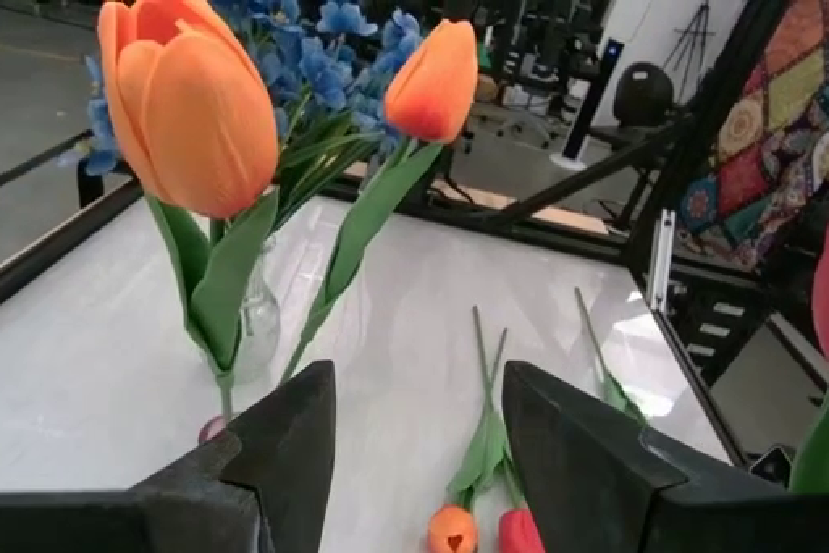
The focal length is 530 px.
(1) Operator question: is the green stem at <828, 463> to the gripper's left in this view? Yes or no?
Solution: No.
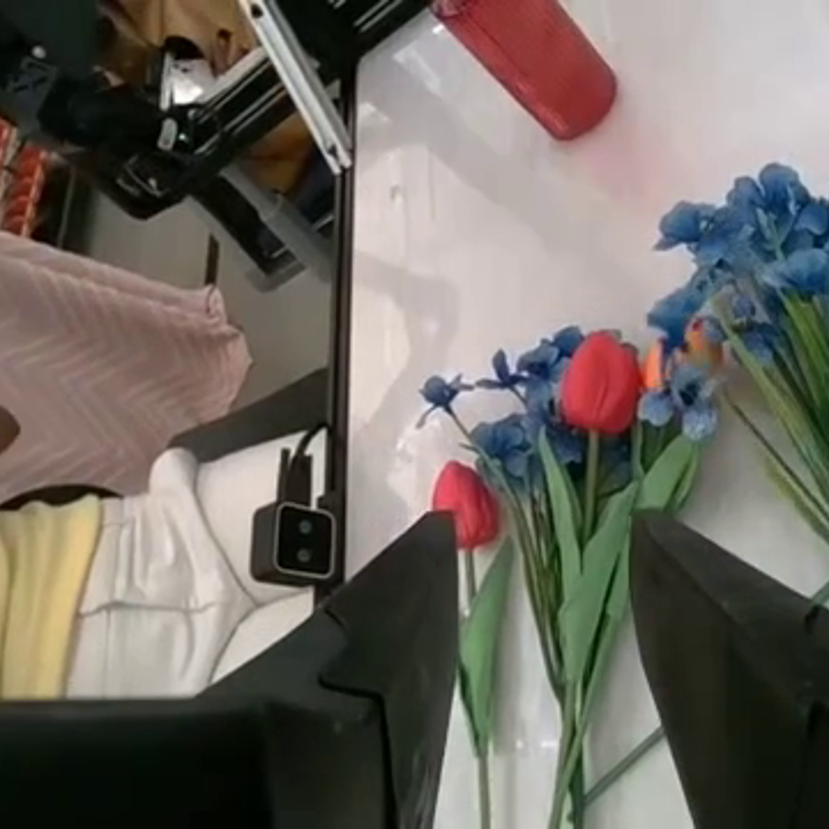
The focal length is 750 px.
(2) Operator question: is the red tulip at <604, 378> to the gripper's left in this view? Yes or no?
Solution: No.
